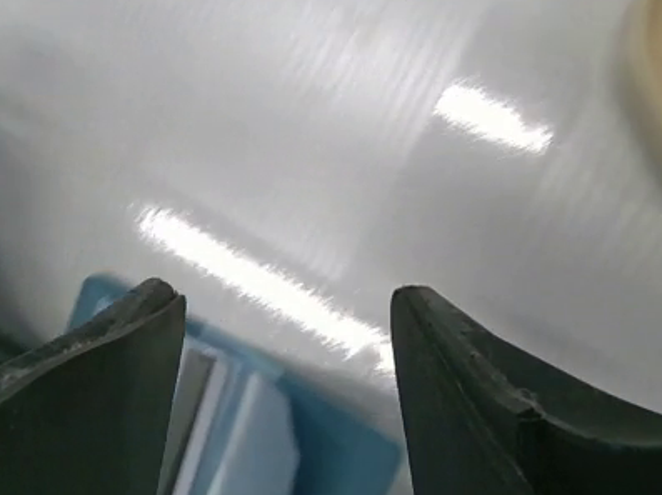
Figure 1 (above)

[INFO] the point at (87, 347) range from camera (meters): 0.096
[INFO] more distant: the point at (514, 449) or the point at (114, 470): point at (114, 470)
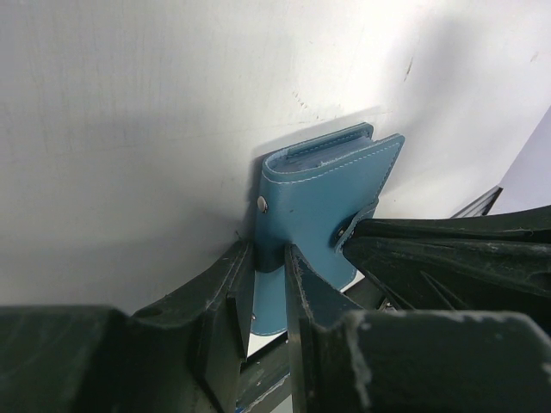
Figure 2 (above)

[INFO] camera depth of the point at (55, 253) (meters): 0.091
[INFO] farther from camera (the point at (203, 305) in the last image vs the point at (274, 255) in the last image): point at (274, 255) in the last image
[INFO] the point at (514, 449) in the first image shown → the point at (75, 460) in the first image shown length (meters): 0.051
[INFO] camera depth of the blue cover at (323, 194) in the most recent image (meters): 0.141
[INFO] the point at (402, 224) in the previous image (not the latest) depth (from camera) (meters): 0.259
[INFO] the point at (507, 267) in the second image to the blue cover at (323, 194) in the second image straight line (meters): 0.079
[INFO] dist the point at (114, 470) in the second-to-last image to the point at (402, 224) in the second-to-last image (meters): 0.178
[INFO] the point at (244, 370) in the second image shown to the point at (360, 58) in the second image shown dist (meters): 0.217
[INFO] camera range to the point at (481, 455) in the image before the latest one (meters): 0.083
